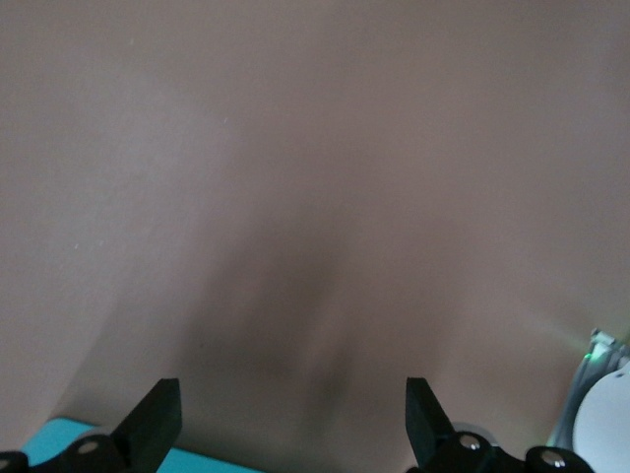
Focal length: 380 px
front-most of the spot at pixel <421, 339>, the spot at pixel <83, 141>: spot at pixel <83, 141>
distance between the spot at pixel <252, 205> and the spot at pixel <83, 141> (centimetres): 15
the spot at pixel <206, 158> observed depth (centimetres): 34
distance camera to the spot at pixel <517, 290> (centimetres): 45
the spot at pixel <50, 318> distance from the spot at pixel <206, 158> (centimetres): 18
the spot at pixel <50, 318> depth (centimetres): 31
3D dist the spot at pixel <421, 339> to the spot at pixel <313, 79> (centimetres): 29
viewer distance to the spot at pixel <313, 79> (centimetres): 36
